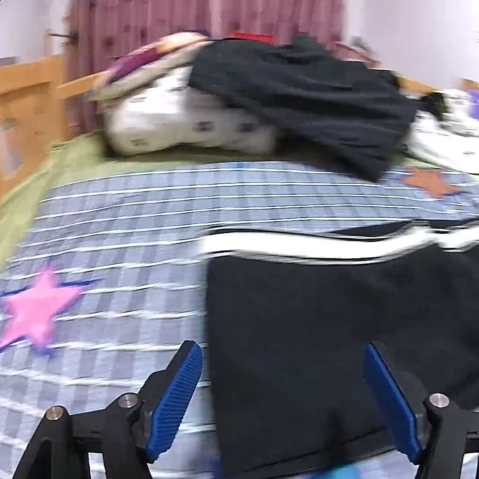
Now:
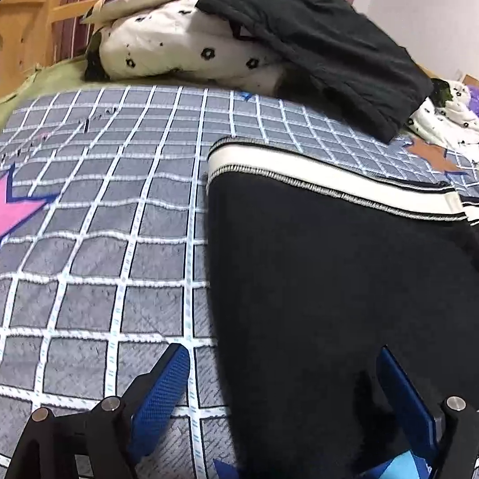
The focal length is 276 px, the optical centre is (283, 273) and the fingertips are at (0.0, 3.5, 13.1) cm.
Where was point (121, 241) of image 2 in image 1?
[140, 318]
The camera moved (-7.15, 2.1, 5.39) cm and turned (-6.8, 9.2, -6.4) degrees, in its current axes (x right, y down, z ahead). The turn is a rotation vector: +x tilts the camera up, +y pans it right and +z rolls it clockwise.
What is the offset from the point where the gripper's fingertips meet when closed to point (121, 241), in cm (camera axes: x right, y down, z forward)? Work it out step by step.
Match in image 1: (140, 318)
Lens distortion: too large to triangulate
Depth by eye ≈ 16.6 cm
Right of the camera ≈ -11.1 cm
Down from the camera ≈ -2.2 cm
Offset = (right, down, depth) - fingertips = (-11.1, -2.2, 16.6) - (0.0, 3.5, 13.1) = (-11.1, -5.7, 3.5) cm
If I closed now, would that point be between the fingertips? no
